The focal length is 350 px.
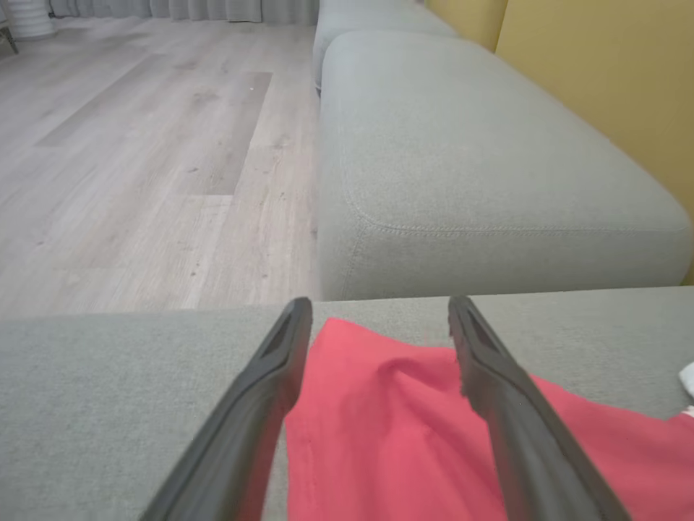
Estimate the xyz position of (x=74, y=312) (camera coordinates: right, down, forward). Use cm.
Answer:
(-56.3, 10.9, 75.6)

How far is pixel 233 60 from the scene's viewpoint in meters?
2.197

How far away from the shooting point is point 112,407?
22.5cm

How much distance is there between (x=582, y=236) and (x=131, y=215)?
1.069 meters

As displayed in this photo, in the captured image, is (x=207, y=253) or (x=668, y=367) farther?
(x=207, y=253)

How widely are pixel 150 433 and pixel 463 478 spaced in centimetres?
18.3

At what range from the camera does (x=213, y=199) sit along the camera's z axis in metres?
1.082

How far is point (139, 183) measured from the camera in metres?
1.135

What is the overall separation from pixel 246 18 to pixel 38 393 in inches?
143.50

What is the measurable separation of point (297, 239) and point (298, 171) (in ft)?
1.194

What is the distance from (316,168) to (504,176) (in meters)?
0.840

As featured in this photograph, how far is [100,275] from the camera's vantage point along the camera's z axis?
83.8 cm

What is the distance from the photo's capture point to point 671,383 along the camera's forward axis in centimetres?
23.1

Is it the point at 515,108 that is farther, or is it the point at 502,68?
the point at 502,68

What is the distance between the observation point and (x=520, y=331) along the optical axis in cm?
27.9

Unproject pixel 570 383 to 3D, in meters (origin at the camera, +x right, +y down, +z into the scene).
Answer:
(0.159, 0.087, 0.233)

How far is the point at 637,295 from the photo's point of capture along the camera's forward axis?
326 mm

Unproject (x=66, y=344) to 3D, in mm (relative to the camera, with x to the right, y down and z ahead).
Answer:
(-208, 62, 271)

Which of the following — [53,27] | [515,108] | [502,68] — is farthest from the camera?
[53,27]

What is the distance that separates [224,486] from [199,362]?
22.0cm

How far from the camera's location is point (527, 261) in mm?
458

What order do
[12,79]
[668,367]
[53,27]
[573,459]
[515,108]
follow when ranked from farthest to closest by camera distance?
[53,27] → [12,79] → [515,108] → [668,367] → [573,459]
